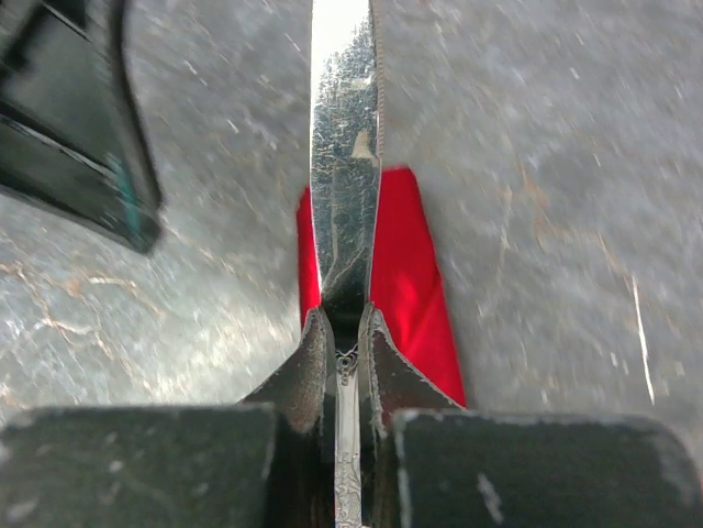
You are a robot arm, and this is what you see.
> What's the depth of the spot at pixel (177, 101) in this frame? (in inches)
Close to 13.5 inches.
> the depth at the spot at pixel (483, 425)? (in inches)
About 1.3 inches.
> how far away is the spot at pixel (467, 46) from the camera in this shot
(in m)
It's 0.325 metres away.
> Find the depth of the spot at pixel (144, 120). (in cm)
34.2 centimetres.
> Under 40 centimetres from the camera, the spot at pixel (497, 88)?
Yes
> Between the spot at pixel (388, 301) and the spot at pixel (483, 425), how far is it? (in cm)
Estimated: 23.4 centimetres.
